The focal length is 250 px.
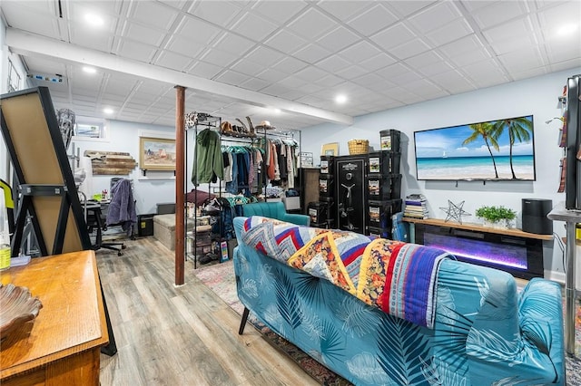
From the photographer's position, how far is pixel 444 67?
3160 millimetres

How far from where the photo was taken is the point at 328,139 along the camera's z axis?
626 cm

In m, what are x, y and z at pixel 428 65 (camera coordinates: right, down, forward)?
(1.68, -1.56, 3.11)

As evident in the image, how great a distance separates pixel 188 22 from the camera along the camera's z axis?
227 centimetres

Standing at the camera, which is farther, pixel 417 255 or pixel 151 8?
pixel 151 8

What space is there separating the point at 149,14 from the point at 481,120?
4.50 meters

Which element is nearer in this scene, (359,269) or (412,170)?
(359,269)

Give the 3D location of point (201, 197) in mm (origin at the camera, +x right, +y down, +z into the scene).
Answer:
(-1823, 84, 5246)

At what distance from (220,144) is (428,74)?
3.02m

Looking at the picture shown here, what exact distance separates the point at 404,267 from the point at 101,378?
2025 millimetres

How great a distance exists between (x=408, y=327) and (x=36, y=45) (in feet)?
12.4

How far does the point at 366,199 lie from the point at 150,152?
5071 mm

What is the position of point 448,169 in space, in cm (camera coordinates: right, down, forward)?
(262, -38, 423)

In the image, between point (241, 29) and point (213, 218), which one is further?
point (213, 218)

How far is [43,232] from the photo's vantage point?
152cm

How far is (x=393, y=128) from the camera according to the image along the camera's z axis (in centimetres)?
501

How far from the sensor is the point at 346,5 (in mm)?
2066

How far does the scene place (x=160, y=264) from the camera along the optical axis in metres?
3.85

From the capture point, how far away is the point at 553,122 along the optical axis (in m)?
3.30

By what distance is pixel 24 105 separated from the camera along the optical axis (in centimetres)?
136

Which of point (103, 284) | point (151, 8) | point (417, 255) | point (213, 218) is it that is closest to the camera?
point (417, 255)

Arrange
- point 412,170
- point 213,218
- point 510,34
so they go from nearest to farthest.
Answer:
point 510,34 → point 213,218 → point 412,170

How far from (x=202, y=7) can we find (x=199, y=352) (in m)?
2.72
